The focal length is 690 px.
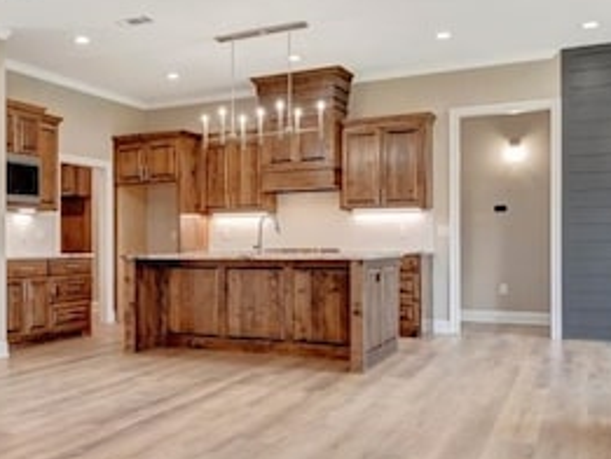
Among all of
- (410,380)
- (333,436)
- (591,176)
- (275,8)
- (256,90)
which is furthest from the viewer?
(256,90)

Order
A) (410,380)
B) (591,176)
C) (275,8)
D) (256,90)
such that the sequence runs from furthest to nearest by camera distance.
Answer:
(256,90)
(591,176)
(275,8)
(410,380)

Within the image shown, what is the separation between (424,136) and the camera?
8350 mm

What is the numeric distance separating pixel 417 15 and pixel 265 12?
1393 mm

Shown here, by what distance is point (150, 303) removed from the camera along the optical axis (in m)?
6.59

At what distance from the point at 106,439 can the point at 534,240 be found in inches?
308

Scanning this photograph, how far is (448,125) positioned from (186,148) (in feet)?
10.7

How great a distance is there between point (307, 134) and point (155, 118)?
8.62ft

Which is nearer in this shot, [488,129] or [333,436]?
[333,436]

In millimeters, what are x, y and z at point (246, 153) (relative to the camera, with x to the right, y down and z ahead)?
(-815, -967, 9111)

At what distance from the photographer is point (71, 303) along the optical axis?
745 cm

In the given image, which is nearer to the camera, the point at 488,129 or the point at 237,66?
the point at 237,66

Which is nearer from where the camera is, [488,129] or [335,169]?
[335,169]

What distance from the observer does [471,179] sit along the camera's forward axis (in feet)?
34.3

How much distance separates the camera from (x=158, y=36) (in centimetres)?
687

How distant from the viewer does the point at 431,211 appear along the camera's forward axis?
8463 millimetres

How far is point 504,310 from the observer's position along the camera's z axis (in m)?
10.1

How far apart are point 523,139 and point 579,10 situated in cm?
349

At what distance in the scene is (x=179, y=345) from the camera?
6664mm

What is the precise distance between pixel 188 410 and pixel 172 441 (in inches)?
26.1

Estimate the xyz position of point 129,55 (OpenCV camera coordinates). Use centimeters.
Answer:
(-193, -187, 746)

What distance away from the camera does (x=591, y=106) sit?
7699 millimetres

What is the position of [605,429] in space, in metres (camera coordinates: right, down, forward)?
(1.57, 1.09, 3.97)
